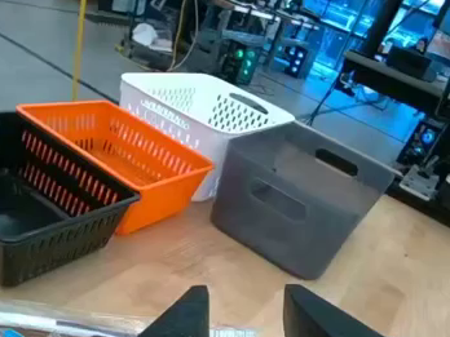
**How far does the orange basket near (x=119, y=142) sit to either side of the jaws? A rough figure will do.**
Roughly 4 in to the left.

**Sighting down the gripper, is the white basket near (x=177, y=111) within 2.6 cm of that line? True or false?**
False.

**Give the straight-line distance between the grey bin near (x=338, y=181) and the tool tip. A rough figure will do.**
I estimate 17 in.

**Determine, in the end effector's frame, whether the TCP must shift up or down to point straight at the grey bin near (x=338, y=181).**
It's down in the gripper's frame.

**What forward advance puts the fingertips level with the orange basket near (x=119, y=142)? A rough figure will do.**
14 in forward.

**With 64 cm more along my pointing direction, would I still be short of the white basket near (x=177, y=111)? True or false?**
False.

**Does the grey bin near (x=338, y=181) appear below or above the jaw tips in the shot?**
The grey bin near (x=338, y=181) appears above the jaw tips in the shot.

